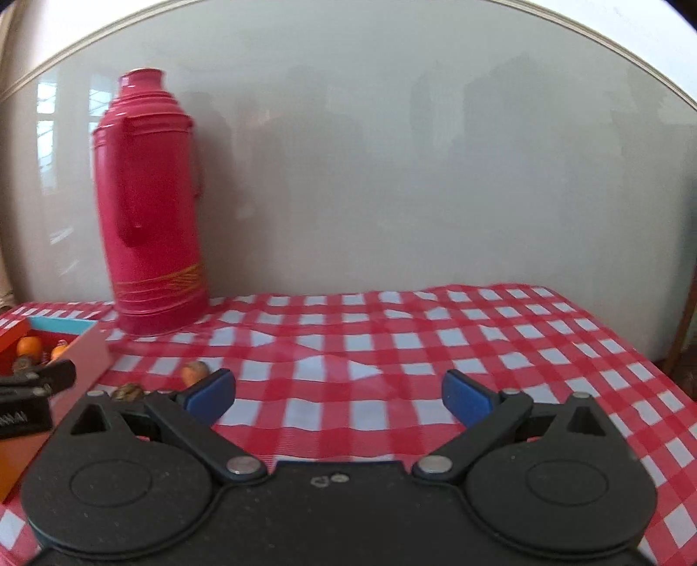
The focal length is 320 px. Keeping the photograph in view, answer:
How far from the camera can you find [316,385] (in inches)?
11.04

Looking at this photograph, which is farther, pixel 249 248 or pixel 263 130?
pixel 249 248

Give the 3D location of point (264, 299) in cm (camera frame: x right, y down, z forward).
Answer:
(-11.2, 0.6, 47.4)

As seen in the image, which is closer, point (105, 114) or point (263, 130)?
point (105, 114)

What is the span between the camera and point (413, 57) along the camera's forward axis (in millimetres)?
390

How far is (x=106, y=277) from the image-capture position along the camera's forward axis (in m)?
0.501

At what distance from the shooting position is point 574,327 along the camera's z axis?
1.116ft

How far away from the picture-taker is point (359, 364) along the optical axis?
1.003 ft

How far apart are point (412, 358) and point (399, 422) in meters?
0.093

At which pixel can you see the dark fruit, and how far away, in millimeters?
(127,392), 225 millimeters

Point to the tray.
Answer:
(87,348)

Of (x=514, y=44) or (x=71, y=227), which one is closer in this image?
(x=514, y=44)

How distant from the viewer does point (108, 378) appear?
0.281 m

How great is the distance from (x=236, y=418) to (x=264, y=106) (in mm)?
422

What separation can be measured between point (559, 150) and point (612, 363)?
15.16 inches

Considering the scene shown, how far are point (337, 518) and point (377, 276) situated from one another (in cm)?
47.5

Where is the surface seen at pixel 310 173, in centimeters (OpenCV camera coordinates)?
(-4.3, -18.0, 45.6)

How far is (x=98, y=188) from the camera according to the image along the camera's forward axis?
319 mm

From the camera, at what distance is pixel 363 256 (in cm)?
49.9
